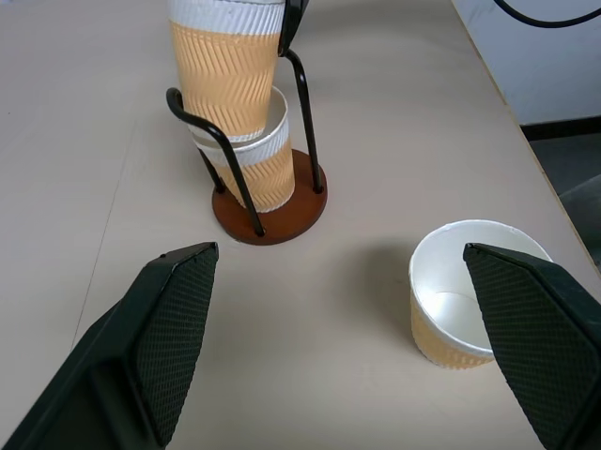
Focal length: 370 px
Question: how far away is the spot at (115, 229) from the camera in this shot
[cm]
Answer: That's 35.4 centimeters.

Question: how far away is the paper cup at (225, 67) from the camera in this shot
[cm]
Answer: That's 20.9 centimeters.

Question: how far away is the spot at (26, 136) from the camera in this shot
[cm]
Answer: That's 44.8 centimeters.

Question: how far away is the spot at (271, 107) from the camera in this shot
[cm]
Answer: That's 26.8 centimeters.

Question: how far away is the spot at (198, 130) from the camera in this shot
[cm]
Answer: That's 24.3 centimeters.

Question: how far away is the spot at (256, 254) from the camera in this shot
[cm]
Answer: That's 31.8 centimeters.

